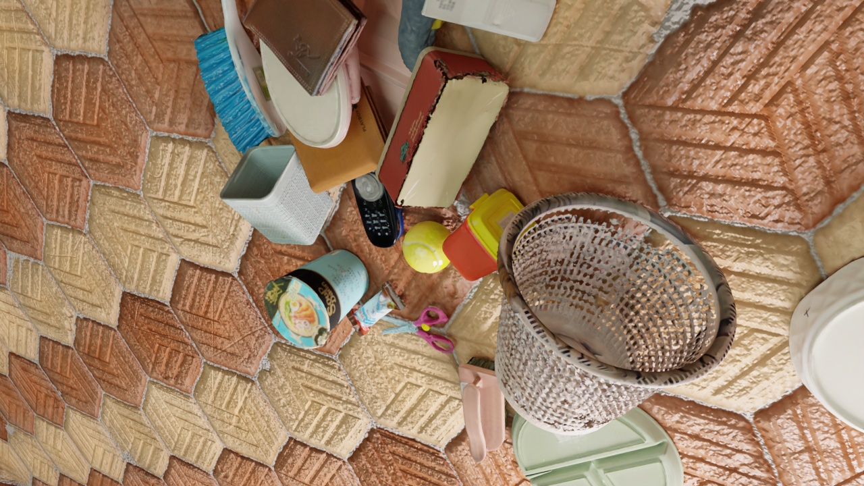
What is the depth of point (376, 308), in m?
0.877
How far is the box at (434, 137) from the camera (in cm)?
66.3
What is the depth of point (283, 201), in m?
0.773
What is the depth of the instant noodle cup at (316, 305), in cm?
85.8
